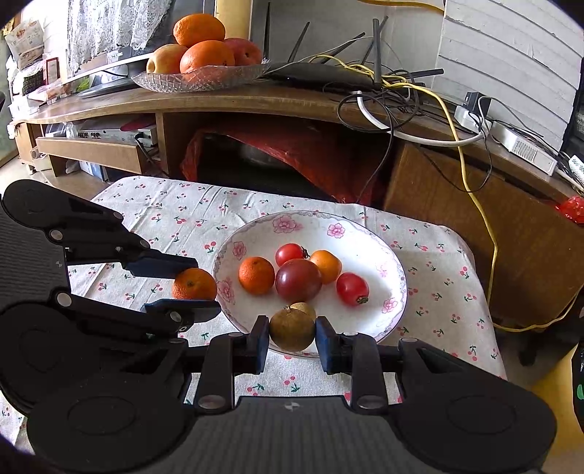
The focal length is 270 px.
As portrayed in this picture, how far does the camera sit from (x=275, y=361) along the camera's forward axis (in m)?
0.21

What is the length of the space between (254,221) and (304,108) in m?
0.16

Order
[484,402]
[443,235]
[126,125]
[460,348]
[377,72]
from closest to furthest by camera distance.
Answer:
[484,402] < [460,348] < [443,235] < [377,72] < [126,125]

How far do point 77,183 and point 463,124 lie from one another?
1.03 metres

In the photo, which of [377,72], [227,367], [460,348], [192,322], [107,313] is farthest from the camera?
[377,72]

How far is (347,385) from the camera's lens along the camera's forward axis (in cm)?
19.3

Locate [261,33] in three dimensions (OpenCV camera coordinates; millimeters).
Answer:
(-73, -493, 442)

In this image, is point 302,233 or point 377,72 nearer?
point 302,233

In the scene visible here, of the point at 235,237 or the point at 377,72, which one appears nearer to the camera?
the point at 235,237

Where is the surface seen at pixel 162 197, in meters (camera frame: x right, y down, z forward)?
(-0.190, -0.085, 0.351)

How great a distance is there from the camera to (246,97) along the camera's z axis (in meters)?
0.31

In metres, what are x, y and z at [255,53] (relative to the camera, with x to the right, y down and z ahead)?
(-0.063, -0.334, 0.349)

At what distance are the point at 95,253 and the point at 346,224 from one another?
24.7 cm

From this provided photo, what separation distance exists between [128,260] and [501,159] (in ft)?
1.35

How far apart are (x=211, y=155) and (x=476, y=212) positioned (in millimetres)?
450

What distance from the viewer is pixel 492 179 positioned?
277 millimetres

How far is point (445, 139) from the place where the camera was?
0.916 feet

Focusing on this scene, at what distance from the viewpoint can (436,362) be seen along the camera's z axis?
0.237ft

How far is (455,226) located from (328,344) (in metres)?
0.33

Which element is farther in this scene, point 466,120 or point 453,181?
point 466,120

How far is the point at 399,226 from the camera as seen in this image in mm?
336

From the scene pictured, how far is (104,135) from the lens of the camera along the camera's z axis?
0.45 m

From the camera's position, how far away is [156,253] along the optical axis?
0.15 metres
